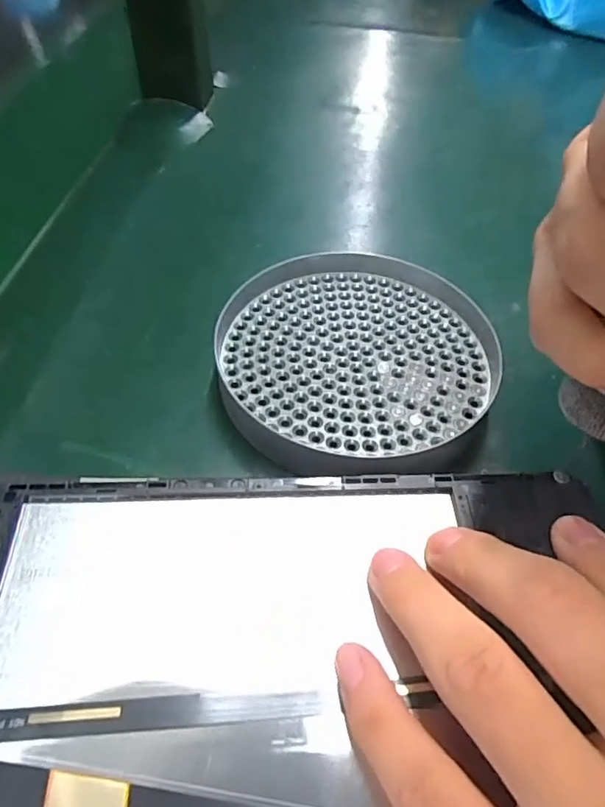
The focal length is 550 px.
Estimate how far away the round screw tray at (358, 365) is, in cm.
22.8
